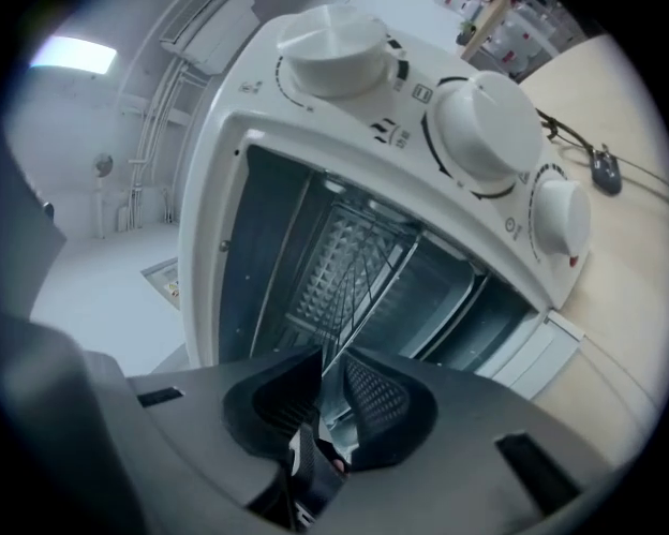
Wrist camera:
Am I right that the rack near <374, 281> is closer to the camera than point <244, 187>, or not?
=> no
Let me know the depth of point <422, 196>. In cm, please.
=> about 5.6 cm
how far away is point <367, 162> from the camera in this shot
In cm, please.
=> about 5.4 cm
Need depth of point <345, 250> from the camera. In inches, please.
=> about 12.3 in
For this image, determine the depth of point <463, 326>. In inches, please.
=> about 5.3 in
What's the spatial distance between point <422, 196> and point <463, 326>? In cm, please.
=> about 15.2 cm
